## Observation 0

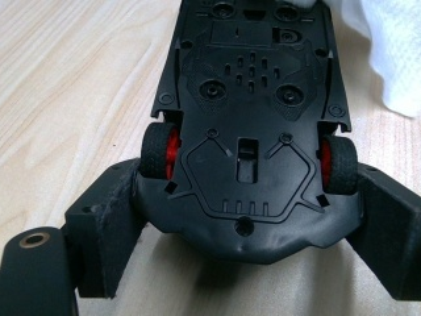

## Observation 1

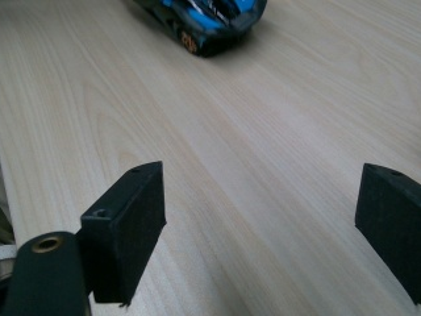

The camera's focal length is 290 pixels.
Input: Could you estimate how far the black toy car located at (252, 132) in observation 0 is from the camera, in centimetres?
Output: 8.2 centimetres
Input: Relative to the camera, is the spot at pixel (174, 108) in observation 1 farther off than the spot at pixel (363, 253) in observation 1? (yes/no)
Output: Yes
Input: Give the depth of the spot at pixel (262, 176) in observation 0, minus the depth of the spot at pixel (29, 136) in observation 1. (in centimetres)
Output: -12.8 centimetres
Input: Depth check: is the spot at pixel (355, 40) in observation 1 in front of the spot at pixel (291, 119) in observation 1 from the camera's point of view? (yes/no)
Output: No
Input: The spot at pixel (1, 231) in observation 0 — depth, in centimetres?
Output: 12.1 centimetres
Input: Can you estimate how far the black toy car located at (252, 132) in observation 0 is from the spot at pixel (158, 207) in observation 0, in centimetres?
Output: 3.3 centimetres
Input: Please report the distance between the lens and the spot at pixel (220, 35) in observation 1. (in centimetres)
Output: 21.1 centimetres
